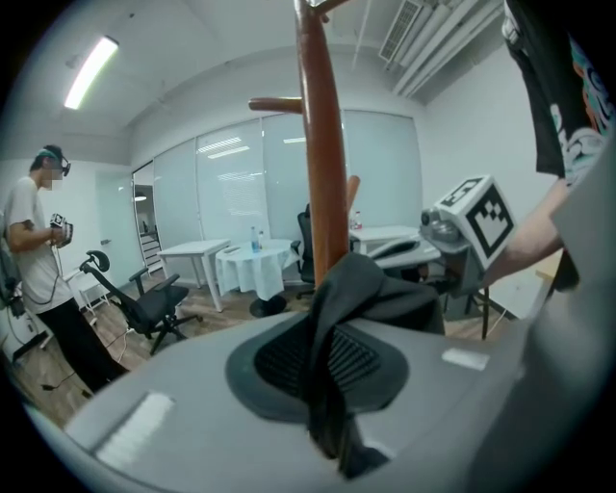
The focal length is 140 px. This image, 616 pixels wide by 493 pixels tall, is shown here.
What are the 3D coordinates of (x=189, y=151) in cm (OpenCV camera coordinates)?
(-189.5, -141.1, 165.7)

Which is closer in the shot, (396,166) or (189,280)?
(396,166)

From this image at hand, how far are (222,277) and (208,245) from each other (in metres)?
0.744

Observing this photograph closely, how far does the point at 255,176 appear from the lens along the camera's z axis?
5.817 ft

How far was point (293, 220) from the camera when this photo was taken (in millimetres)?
1897

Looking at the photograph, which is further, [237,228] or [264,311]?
[237,228]

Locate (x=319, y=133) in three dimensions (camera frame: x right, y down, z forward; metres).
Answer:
(0.007, -0.084, 0.097)

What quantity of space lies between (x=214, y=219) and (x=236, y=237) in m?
0.444

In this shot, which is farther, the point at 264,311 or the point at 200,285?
the point at 200,285

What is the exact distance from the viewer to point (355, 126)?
5.329 feet

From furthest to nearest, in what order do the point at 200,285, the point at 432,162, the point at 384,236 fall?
1. the point at 200,285
2. the point at 432,162
3. the point at 384,236

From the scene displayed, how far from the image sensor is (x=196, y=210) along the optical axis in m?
1.853

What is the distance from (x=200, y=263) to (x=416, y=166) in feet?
11.961

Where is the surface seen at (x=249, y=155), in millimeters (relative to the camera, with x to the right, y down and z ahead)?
(-817, -1165, 1711)

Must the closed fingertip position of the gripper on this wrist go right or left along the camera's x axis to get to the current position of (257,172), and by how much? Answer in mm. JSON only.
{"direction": "left", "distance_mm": 709}

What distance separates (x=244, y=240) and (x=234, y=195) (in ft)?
2.087

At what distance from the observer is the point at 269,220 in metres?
1.898

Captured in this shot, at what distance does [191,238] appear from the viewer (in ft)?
6.378

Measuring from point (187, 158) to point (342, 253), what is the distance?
2.825 meters

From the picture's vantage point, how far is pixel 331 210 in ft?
0.367

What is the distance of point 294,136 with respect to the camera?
1662 millimetres

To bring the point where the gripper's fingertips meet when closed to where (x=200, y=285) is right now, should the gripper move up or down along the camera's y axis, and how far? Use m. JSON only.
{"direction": "down", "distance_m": 0.677}

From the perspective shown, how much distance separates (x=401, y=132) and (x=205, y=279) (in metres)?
3.820

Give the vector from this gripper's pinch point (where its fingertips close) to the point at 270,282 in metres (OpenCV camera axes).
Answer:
(-0.335, 0.287, 1.047)

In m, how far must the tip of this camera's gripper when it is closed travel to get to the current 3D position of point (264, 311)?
1.649

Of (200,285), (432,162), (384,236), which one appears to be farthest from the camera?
(200,285)

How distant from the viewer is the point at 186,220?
1.886m
